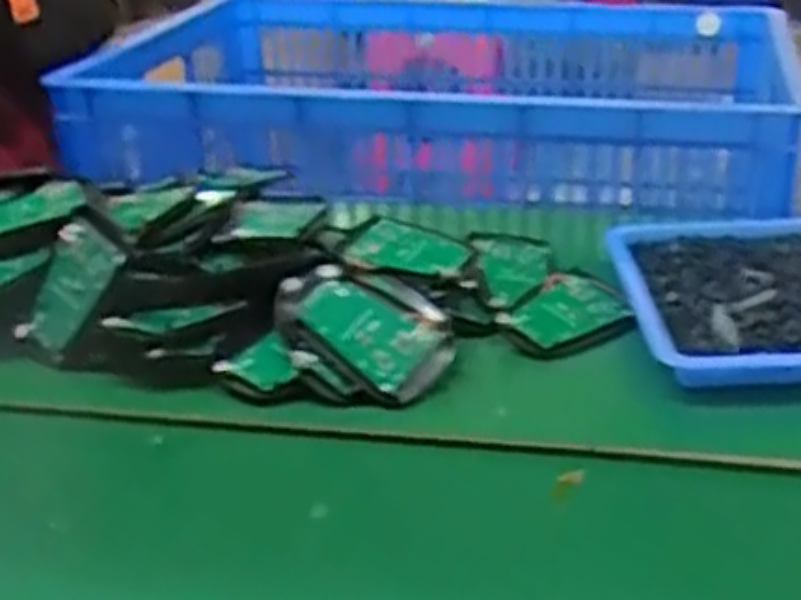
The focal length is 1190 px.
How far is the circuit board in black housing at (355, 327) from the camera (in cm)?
72.3
